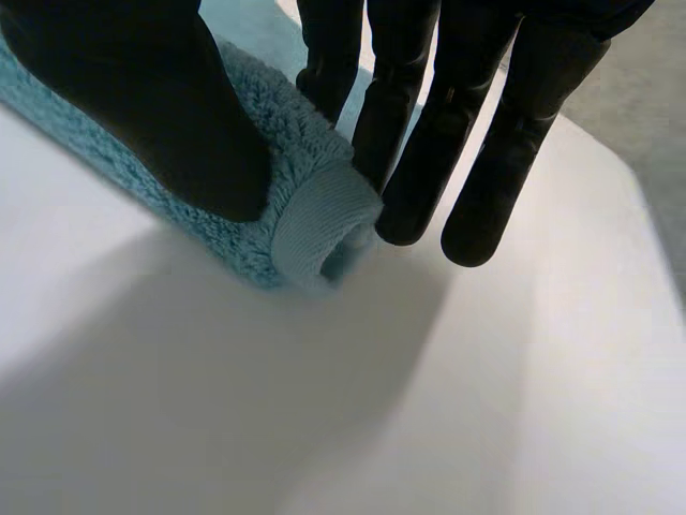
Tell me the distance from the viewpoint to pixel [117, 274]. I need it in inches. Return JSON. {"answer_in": 4.4}
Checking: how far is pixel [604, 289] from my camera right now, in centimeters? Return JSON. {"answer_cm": 26.1}
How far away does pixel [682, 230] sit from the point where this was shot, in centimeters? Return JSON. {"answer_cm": 57.5}
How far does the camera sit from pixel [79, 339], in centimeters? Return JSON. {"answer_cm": 9.9}
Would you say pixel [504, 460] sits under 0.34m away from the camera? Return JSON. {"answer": true}
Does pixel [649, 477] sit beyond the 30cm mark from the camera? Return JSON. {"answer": false}
